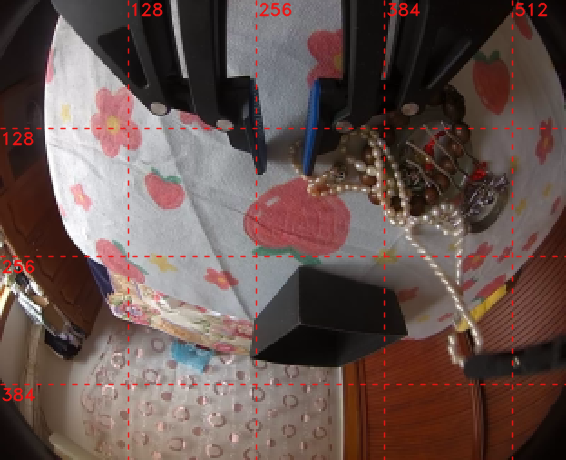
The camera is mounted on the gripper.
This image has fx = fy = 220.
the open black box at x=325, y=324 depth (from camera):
15cm
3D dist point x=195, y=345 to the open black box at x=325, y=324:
179cm
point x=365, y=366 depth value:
103cm
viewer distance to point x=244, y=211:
15cm
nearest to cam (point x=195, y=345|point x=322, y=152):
point x=322, y=152
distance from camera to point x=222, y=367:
157cm
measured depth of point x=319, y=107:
7cm
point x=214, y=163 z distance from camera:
13cm
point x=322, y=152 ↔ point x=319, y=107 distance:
3cm
